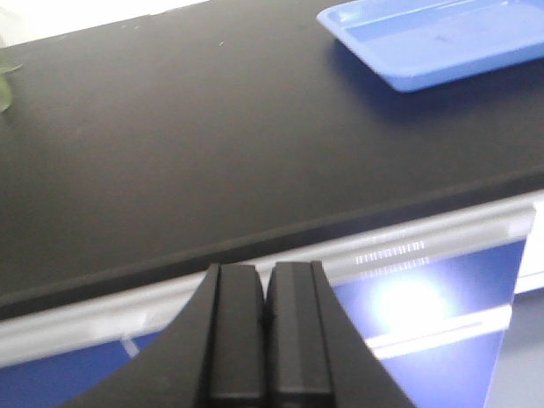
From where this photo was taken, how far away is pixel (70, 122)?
52.0 cm.
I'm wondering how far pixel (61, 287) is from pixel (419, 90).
36.3 cm.
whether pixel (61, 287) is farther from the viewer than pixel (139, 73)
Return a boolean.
False
